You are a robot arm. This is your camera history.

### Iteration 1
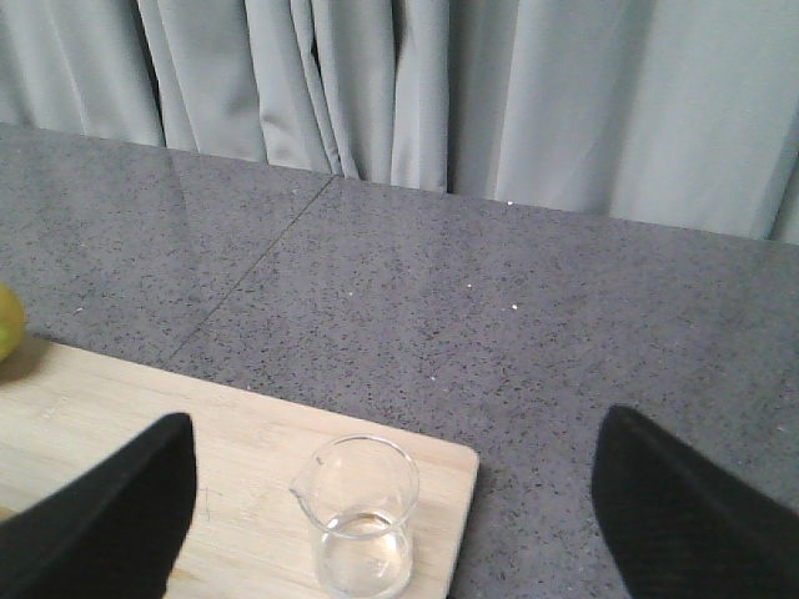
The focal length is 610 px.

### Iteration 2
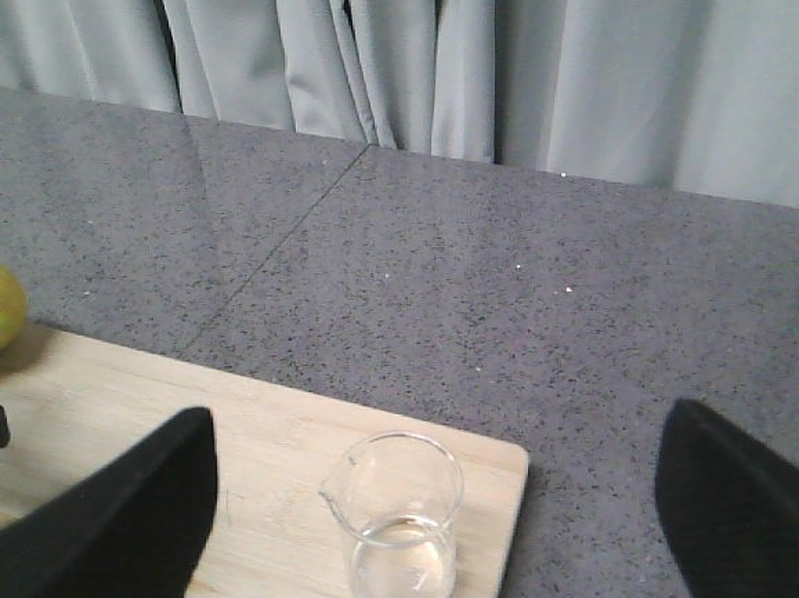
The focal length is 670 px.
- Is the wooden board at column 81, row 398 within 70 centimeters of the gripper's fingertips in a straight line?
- Yes
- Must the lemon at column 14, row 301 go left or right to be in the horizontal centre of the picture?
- Right
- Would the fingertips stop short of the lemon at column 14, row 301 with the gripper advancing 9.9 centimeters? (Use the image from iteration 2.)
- Yes
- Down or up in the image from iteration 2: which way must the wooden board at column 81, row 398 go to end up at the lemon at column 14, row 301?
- Up
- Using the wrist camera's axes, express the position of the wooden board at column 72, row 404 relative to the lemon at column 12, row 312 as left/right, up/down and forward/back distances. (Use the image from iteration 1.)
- Right: 4.1 centimeters; down: 5.3 centimeters; back: 1.0 centimeters
